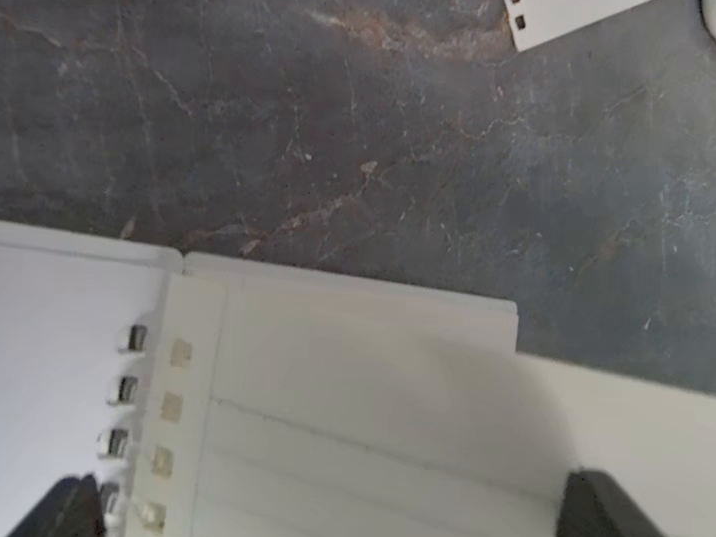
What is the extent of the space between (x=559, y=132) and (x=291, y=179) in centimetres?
14.2

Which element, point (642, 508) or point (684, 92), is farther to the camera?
point (684, 92)

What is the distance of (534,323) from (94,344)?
17.5 centimetres

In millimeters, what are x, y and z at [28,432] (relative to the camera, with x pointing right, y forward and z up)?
(-66, 137, -29)

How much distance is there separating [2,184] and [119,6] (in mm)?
44

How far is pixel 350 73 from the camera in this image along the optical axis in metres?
0.191

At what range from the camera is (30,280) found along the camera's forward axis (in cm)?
13.3

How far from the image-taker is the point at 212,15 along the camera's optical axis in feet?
0.511

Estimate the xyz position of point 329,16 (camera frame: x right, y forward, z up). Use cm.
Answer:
(-0.8, 18.2, 6.8)

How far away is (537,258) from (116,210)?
174mm

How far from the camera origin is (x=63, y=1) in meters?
0.130

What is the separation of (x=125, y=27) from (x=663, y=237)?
295 mm

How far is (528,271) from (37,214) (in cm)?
18.5

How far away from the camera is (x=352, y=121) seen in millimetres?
192

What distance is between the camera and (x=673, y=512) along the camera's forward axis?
0.102 metres

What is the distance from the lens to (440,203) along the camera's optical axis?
0.734 ft

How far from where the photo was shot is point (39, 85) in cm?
13.0

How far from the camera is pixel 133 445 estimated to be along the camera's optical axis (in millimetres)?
153

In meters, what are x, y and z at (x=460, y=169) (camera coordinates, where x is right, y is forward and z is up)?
(0.035, 0.230, 0.033)
